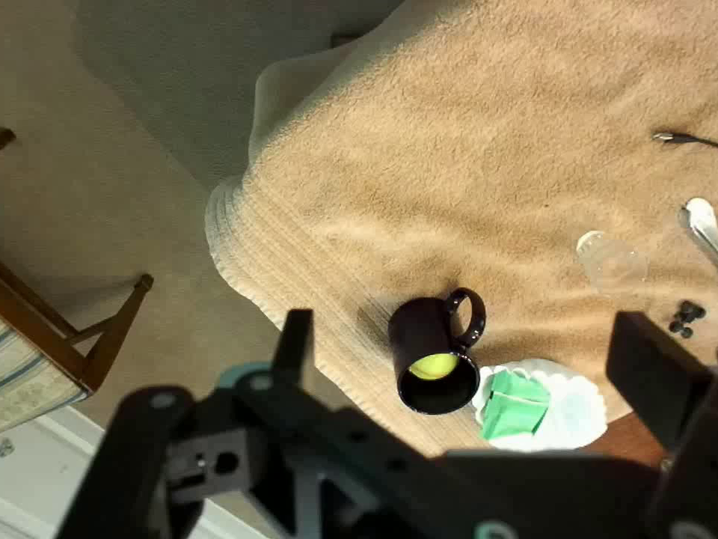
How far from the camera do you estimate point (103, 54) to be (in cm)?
116.4

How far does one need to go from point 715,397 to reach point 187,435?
0.340 feet

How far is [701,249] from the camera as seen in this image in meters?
0.58

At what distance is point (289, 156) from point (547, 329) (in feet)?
1.14

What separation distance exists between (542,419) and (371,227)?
0.32 m

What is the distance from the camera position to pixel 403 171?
1.712 feet

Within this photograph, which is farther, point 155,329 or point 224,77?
point 155,329

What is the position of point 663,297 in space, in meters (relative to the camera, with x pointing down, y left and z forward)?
(0.031, -0.337, 0.610)

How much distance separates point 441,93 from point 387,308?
0.757ft

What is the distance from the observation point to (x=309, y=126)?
496mm

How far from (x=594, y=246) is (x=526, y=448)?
26.9cm

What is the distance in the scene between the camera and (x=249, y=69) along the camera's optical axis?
1.19 metres

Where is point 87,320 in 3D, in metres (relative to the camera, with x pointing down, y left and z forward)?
(0.143, 0.754, 1.522)

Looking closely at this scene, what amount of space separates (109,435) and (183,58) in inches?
48.18

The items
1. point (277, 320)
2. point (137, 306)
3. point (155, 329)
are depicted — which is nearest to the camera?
point (277, 320)

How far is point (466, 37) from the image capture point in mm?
464

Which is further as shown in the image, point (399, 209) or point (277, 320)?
point (277, 320)

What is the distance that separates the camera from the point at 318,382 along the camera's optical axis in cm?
167.3

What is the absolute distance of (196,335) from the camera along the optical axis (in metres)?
1.56

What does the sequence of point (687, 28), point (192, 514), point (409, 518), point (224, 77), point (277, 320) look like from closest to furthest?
1. point (409, 518)
2. point (192, 514)
3. point (687, 28)
4. point (277, 320)
5. point (224, 77)

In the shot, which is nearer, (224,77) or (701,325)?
(701,325)

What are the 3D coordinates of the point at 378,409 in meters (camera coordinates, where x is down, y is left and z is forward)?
(0.171, -0.023, 0.670)

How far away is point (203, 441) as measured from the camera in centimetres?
10.9
